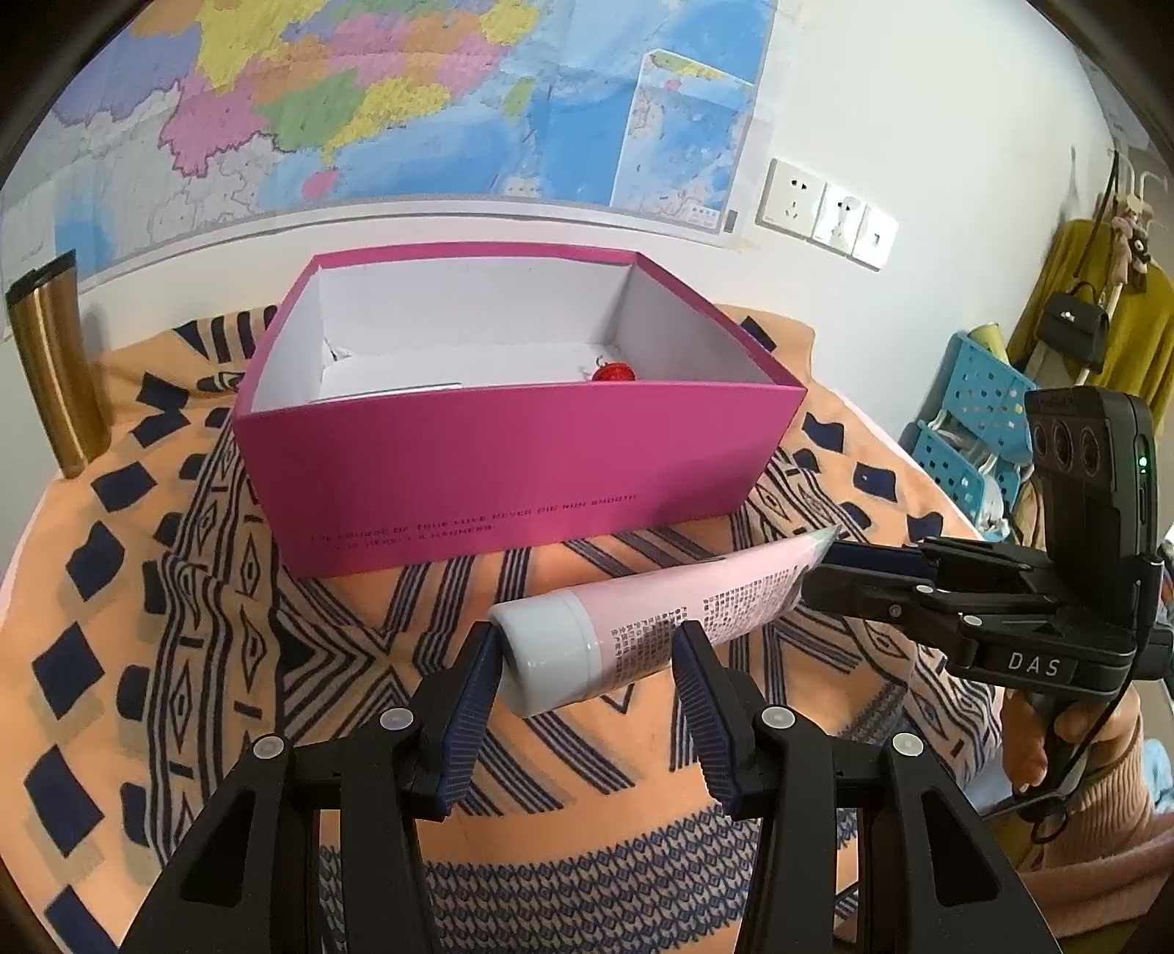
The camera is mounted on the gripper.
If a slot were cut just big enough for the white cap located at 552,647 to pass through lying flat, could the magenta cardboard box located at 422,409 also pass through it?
no

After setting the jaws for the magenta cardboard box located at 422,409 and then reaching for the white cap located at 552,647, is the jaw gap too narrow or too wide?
too wide

